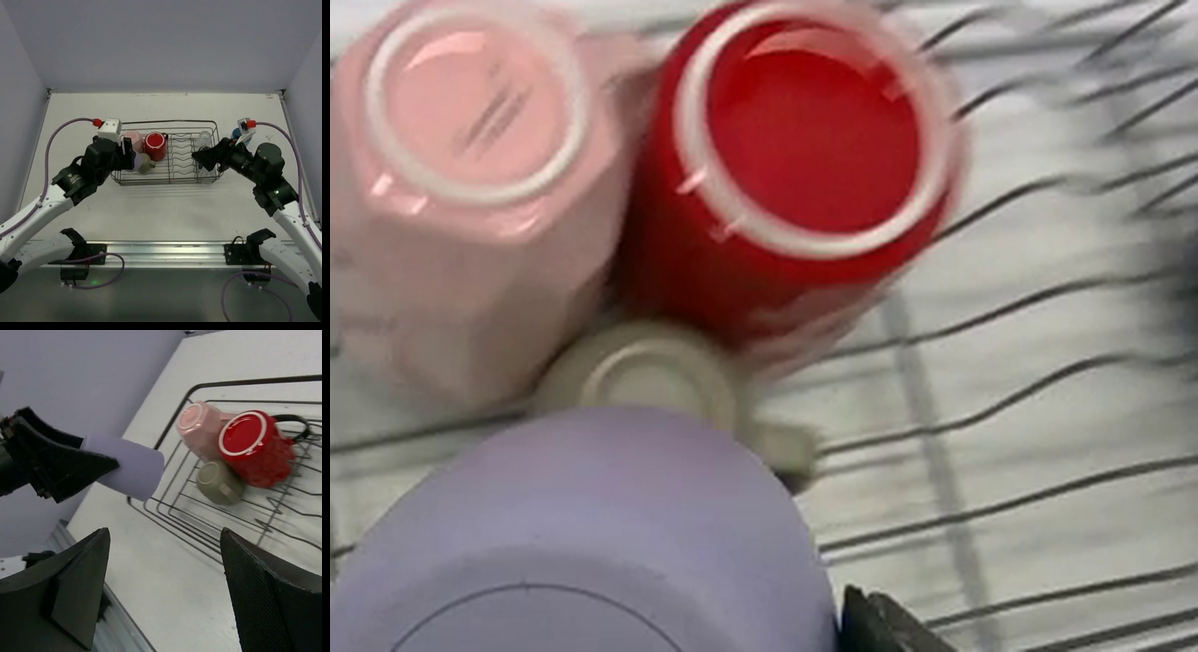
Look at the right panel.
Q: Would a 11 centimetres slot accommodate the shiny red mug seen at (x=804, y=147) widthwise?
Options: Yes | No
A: Yes
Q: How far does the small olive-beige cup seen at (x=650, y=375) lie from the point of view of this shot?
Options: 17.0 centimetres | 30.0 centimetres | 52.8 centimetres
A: 30.0 centimetres
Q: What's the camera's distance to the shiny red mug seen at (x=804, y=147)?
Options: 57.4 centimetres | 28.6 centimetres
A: 28.6 centimetres
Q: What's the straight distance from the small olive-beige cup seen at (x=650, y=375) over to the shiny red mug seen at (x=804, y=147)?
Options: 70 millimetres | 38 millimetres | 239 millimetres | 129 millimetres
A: 70 millimetres
